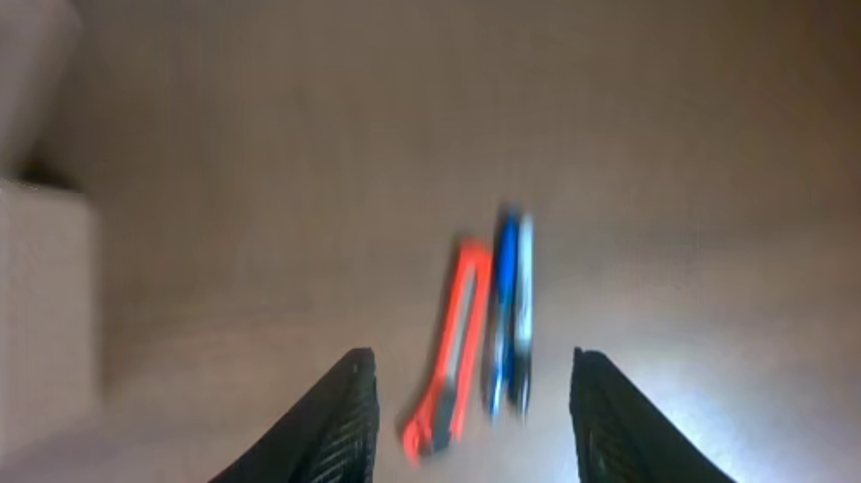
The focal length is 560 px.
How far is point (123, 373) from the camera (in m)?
0.35
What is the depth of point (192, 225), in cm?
36.4
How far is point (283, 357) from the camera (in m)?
0.36
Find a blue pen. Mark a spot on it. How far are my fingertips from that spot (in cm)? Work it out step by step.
Where the fingertips would meet: pixel (475, 376), depth ≈ 9.5 cm
Blue pen: pixel (509, 226), depth ≈ 39.3 cm
Ahead = object depth − fingertip depth = 39.3 − 9.5 = 29.8 cm
Right of the fingertips ≈ 2.4 cm
Down from the fingertips ≈ 0.5 cm
Distance = √(ahead² + right² + down²) = √(29.8² + 2.4² + 0.5²) = 29.9 cm
